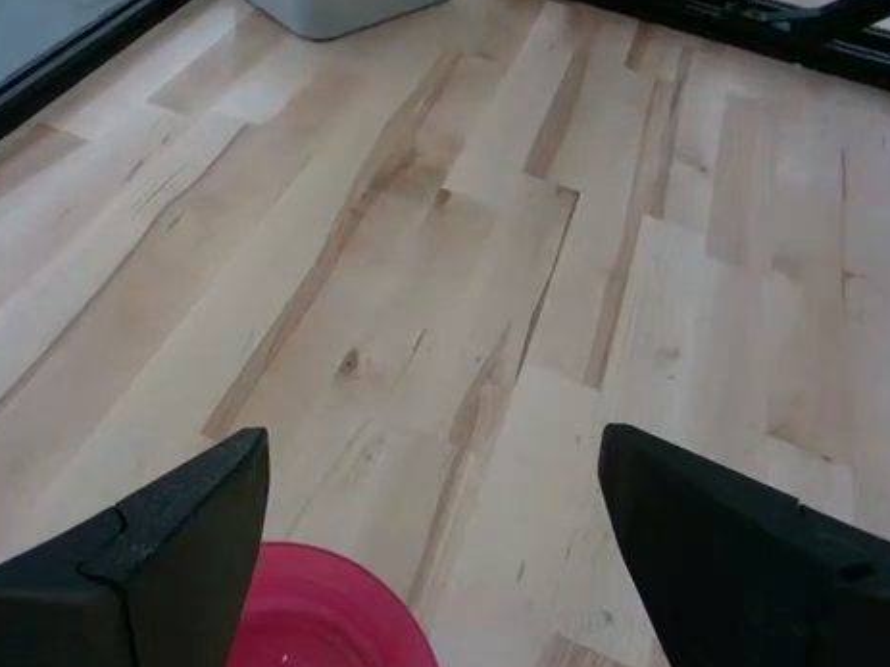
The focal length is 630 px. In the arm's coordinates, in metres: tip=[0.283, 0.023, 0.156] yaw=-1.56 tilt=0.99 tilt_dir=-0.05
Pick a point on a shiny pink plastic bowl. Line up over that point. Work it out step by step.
Shiny pink plastic bowl: at (329, 631)
Going straight down, the gripper lands at: (370, 633)
Offset right in the picture ≈ -0.015 m
Offset up in the picture ≈ 0.004 m
Picture right, in the arm's axes = (cos(yaw), sin(yaw)) = (cos(-1.56), sin(-1.56)) = (0.011, -1.000)
Picture up, in the arm's axes = (-sin(yaw), cos(yaw)) = (1.000, 0.011)
Move = offset right · picture right + offset up · picture up = -0.015 · (0.011, -1.000) + 0.004 · (1.000, 0.011) = (0.004, 0.015) m
New position = tip + move = (0.283, 0.023) + (0.004, 0.015) = (0.287, 0.038) m
Length of the move = √(0.004² + 0.015²) = 0.016 m
Lined up before the move (within 0.02 m)? 0.016 < 0.02, so yes
